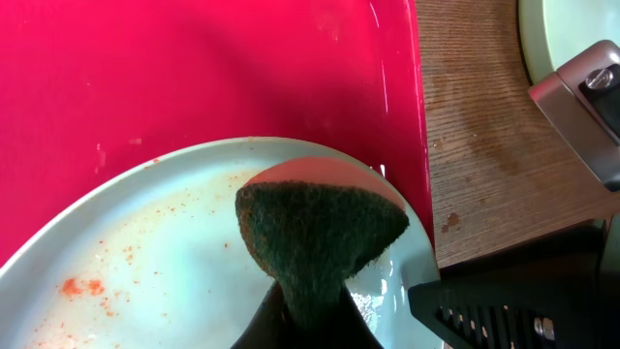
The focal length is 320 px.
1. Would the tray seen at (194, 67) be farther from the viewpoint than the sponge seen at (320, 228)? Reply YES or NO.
YES.
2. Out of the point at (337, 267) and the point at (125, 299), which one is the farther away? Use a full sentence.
Of the point at (337, 267) and the point at (125, 299), the one farther from the camera is the point at (125, 299).
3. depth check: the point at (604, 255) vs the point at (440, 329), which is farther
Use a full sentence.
In this photo, of the point at (604, 255) and the point at (440, 329), the more distant one is the point at (440, 329).
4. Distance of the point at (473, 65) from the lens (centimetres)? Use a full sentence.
The point at (473, 65) lies at roughly 19.4 cm from the camera.
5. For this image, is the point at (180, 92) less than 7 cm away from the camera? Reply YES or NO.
NO.
